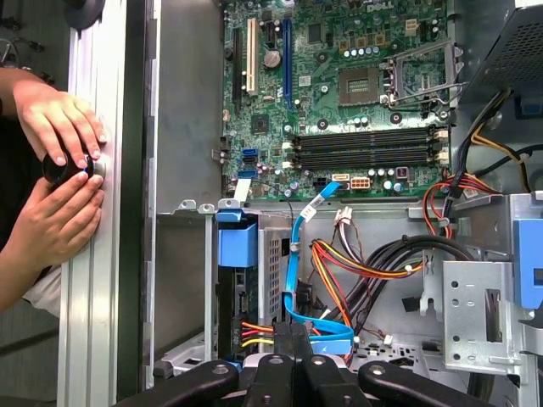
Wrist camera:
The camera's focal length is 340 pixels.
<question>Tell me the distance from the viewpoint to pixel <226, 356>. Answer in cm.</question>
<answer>I'd estimate 23.4 cm.</answer>
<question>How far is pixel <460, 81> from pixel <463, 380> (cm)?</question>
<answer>It comes to 25.3 cm.</answer>
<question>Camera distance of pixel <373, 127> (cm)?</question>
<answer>Around 34.5 cm.</answer>
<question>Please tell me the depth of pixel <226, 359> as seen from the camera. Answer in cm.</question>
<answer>23.4 cm from the camera.</answer>
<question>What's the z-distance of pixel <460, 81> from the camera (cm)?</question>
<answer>30.0 cm.</answer>
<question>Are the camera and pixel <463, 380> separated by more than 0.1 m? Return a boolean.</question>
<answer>True</answer>
